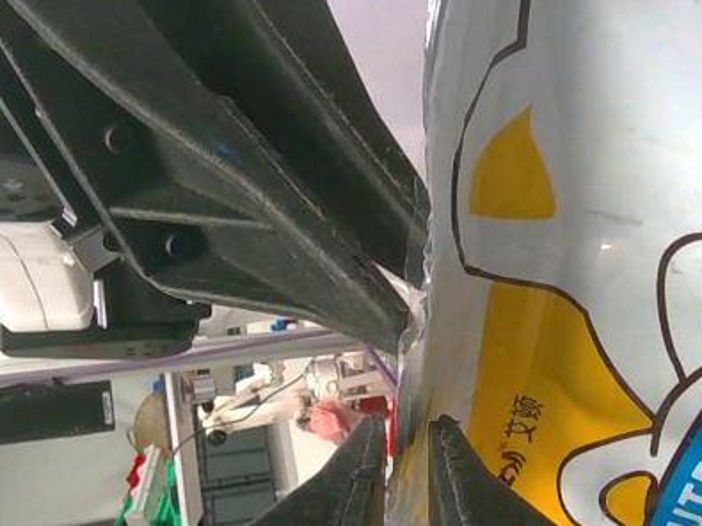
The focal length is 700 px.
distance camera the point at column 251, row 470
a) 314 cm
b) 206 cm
a)
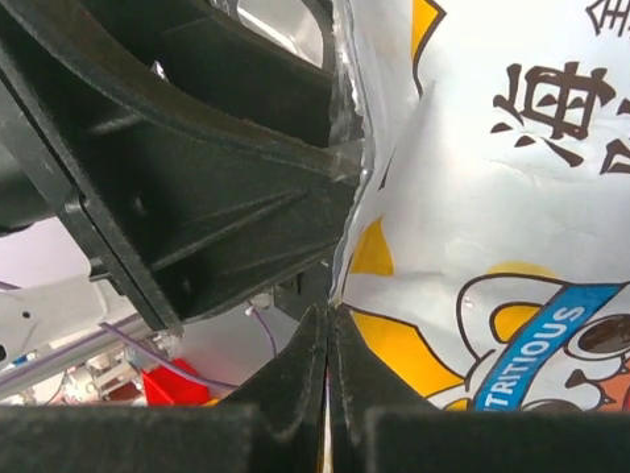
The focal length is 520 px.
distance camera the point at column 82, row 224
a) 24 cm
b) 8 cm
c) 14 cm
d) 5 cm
c)
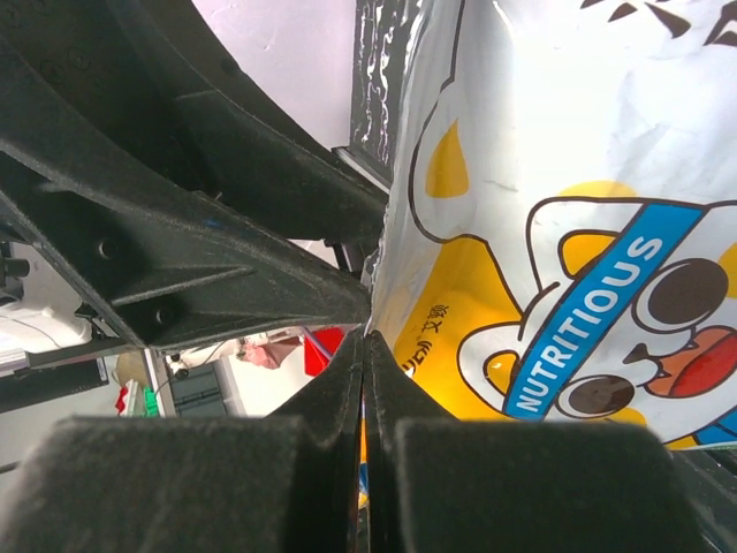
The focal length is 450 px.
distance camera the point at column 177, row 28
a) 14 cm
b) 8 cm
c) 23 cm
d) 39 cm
a)
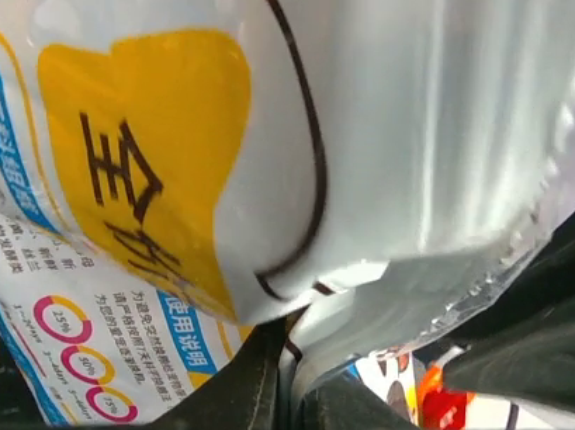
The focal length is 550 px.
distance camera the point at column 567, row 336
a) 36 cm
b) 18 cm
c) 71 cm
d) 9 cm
b)
